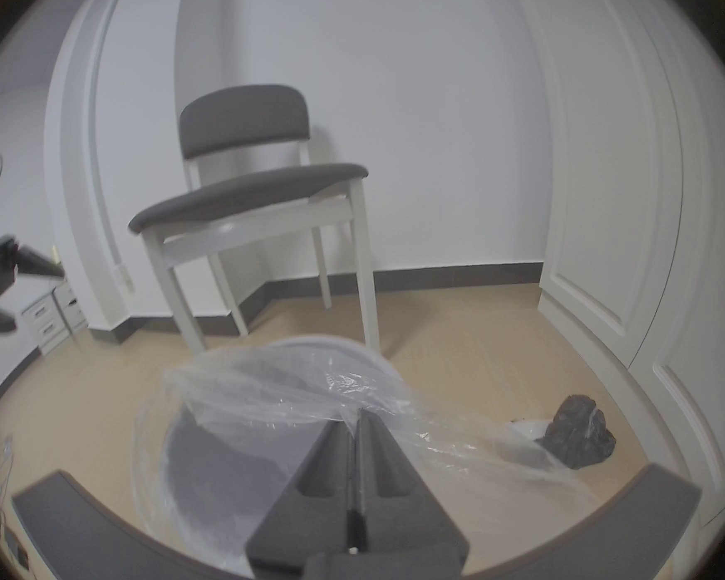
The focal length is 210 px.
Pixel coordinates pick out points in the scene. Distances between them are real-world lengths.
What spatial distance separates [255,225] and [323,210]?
0.11 m

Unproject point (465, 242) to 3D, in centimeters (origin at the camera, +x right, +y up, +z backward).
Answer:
(39.3, 18.4, -77.4)

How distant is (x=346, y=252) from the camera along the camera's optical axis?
32.99 inches

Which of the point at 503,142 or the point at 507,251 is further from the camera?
the point at 507,251

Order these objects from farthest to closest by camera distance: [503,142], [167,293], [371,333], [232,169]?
[232,169] → [503,142] → [371,333] → [167,293]

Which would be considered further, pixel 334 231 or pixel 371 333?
pixel 334 231

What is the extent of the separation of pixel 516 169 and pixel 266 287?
111.7cm

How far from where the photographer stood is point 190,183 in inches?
19.26

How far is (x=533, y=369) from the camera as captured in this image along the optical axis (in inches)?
16.44

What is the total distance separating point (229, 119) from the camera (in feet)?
1.48

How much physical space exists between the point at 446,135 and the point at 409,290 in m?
0.59

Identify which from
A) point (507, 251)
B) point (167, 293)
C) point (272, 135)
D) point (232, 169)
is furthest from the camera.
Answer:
point (507, 251)

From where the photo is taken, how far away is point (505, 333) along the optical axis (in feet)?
1.81

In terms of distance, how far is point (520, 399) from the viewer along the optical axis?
35.7 centimetres

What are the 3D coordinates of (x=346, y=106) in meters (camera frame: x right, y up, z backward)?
(-0.048, 0.634, -0.609)

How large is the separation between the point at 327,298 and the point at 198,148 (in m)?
0.65

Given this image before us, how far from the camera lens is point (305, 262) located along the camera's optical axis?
86.3cm

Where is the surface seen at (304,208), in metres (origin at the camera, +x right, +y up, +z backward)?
(-0.092, 0.130, -0.326)

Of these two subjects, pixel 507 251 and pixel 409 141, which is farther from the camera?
pixel 507 251

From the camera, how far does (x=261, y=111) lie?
0.48 metres

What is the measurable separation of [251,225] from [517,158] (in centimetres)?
88.8

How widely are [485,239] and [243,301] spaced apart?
947 millimetres

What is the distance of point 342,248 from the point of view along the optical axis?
2.721 feet
